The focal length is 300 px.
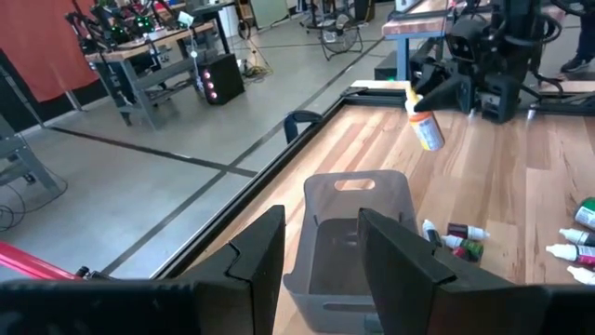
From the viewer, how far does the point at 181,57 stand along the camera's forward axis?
364.4 centimetres

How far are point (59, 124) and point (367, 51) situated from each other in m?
4.438

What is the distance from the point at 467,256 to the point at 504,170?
215 mm

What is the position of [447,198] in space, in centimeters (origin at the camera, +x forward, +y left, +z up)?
(46.1, -22.8, -4.4)

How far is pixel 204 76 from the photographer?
3.404 metres

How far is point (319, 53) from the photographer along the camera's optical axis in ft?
15.097

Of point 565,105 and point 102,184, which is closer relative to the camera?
point 565,105

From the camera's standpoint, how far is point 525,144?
536mm

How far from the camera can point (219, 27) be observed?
11.975 ft

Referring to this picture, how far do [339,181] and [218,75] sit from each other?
3.337 metres

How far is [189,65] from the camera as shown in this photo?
3.461m

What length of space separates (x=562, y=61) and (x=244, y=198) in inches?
137.67

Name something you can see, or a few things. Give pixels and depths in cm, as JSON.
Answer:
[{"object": "orange squeeze bottle", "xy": [427, 129], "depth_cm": 43.5}, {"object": "bin", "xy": [337, 253], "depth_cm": 41.2}]

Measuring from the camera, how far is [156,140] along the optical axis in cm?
302.9

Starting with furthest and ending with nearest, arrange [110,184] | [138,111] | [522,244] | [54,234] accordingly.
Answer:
[138,111] → [110,184] → [54,234] → [522,244]

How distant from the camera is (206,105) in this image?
364.7 centimetres

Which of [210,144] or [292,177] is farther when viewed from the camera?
[210,144]

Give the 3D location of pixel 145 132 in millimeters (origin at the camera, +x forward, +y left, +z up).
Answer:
(3283, 1686, 406)
